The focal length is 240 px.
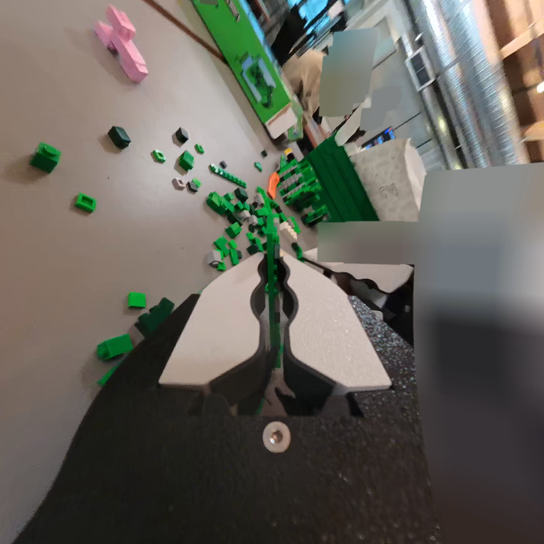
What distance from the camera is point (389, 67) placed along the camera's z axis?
4.930m

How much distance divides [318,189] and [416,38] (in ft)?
21.003

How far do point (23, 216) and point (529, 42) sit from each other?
5083 mm

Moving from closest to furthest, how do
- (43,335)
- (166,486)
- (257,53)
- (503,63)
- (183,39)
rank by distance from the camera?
(166,486)
(43,335)
(183,39)
(257,53)
(503,63)

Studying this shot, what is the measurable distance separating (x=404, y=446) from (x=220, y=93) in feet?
1.584

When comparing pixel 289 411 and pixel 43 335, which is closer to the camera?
pixel 43 335

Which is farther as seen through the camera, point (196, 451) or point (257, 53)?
point (257, 53)

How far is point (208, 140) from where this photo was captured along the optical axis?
0.281 meters

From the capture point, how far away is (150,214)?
0.536 ft

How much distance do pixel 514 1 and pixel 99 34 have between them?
17.562 ft

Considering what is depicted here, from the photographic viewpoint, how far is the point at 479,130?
388.5cm

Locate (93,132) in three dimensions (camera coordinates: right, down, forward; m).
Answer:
(-0.114, -0.089, 0.152)

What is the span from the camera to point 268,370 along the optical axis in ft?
0.541

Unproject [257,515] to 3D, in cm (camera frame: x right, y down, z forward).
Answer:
(-0.2, 4.1, 4.0)

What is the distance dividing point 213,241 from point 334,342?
0.161 metres

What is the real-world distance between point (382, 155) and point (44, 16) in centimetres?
51.4

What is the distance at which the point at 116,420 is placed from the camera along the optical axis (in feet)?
0.183

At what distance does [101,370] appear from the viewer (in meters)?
0.104

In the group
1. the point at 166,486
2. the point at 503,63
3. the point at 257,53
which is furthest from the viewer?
the point at 503,63

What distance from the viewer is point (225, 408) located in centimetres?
5.8

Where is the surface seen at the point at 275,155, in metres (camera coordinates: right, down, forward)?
(0.009, -0.253, 0.515)

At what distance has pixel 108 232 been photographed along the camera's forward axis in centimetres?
13.3

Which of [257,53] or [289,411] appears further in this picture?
[257,53]
